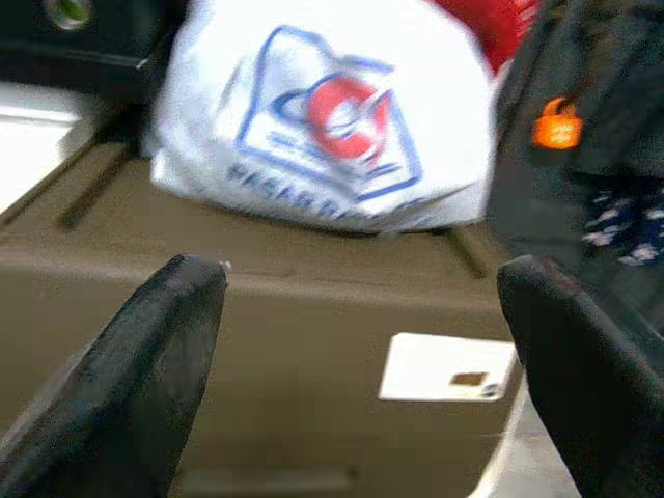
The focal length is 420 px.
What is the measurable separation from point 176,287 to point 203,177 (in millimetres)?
281

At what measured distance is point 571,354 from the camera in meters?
0.07

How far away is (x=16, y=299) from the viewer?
23.4 centimetres

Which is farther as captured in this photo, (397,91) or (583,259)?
(583,259)

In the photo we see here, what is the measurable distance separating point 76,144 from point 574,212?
0.90 metres

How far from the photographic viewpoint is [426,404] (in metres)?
0.32

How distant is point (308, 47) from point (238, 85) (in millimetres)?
60

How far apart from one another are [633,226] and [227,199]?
85.6 centimetres

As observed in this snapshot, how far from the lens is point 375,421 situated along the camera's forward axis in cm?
31.1

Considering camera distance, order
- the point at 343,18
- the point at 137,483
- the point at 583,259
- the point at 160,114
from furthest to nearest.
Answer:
the point at 583,259 → the point at 160,114 → the point at 343,18 → the point at 137,483

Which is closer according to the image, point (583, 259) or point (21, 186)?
point (21, 186)

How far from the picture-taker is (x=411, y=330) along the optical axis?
11.50 inches

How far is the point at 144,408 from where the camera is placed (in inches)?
2.41

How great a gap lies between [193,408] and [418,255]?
30.4cm

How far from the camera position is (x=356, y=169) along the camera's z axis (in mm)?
320

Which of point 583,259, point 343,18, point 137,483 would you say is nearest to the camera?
point 137,483

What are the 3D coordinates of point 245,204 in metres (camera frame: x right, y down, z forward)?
(-0.071, -0.034, 0.348)

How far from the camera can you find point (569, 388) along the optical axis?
7.5 centimetres

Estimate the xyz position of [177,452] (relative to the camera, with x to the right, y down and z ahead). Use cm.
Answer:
(-2.7, 3.6, 7.4)

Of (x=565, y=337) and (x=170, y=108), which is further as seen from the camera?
(x=170, y=108)

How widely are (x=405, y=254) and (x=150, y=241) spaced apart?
202mm

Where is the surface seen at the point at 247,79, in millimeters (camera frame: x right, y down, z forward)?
(-63, -125, 313)

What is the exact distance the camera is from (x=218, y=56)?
313 millimetres
